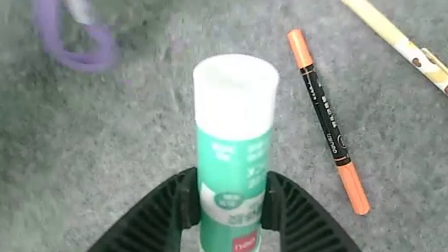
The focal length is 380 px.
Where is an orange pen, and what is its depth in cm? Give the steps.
Location: (327, 121)
Endpoints: (292, 30), (364, 214)
Size in pixels = √((364 − 292)² + (214 − 30)²) = 198 px
True size ≈ 13.9 cm
Distance = focal length × true size / size in pixels = 380 × 13.9 / 198 = 26.7 cm
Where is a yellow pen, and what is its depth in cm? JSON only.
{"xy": [399, 40], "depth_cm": 26.5}
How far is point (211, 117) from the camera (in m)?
0.097
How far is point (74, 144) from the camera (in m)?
0.255
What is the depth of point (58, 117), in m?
0.252
